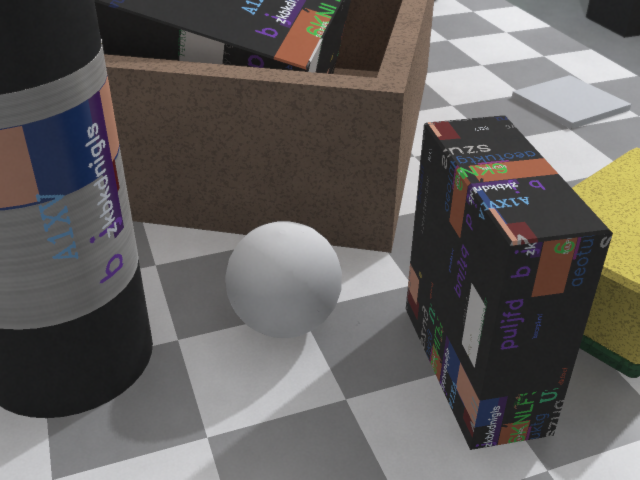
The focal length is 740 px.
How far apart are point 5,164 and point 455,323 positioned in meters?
0.140

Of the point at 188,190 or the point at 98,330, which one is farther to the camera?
the point at 188,190

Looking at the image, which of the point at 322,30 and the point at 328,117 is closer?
the point at 328,117

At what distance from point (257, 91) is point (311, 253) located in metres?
0.074

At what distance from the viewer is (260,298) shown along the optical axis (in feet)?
0.829

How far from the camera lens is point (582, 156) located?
15.46 inches

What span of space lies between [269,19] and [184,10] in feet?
0.118

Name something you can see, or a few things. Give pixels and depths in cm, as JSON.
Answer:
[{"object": "ball", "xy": [283, 279], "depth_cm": 25.1}, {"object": "tile", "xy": [571, 101], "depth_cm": 43.8}]

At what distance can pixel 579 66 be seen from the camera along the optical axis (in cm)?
49.2

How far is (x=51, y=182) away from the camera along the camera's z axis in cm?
20.0

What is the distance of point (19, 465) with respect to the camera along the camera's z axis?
0.756 feet

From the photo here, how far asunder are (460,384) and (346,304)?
0.069 metres

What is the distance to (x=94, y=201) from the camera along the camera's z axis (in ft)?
0.700

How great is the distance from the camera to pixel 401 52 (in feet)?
1.020

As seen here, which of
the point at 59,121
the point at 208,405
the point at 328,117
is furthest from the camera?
the point at 328,117

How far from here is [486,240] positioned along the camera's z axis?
203mm

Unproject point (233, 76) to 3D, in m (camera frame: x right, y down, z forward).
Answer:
(-0.034, -0.064, 0.289)

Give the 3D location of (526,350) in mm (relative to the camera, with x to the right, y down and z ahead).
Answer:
(60, 32, 213)
